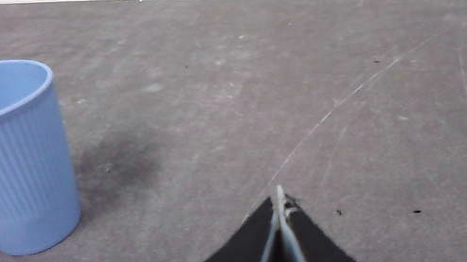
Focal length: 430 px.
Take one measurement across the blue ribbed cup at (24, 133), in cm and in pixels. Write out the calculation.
Real span ~ 12.1 cm
Opposite edges: (24, 61), (24, 253)
Apparent span = 253 - 61 = 192 px
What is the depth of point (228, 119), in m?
0.40
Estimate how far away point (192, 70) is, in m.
0.49
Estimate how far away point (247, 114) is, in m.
0.40
